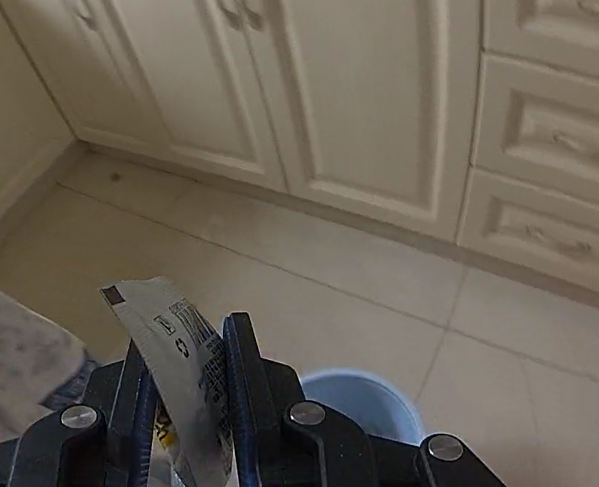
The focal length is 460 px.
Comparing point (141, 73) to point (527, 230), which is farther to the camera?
point (141, 73)

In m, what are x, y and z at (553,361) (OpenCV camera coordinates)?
(0.553, 0.251, 0.836)

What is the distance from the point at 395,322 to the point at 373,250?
0.188 metres

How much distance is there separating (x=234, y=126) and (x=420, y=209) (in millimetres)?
444

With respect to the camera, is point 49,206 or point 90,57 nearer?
point 90,57

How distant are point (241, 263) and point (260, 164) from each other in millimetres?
240

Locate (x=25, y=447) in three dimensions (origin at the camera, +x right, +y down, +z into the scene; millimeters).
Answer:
(-44, 36, 61)

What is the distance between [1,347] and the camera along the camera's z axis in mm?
350

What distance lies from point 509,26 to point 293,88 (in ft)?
1.379

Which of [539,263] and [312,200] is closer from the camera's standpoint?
[539,263]

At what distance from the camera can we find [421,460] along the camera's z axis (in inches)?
2.93

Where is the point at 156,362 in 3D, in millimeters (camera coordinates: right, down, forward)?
(-28, 25, 88)

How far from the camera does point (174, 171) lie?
1.292 meters

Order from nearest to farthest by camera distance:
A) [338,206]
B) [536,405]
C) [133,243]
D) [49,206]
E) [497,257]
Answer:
[536,405], [497,257], [338,206], [133,243], [49,206]

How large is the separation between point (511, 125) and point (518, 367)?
1.585 feet

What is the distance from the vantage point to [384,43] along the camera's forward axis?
652mm

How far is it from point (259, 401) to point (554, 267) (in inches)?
36.83

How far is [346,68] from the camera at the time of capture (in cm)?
72.7

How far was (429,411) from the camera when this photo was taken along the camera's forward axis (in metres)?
0.826

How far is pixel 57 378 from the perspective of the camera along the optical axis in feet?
1.437

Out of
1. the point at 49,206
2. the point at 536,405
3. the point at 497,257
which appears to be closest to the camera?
the point at 536,405

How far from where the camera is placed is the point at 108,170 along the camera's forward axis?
1.358 m

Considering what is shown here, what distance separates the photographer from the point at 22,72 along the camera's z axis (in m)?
1.098
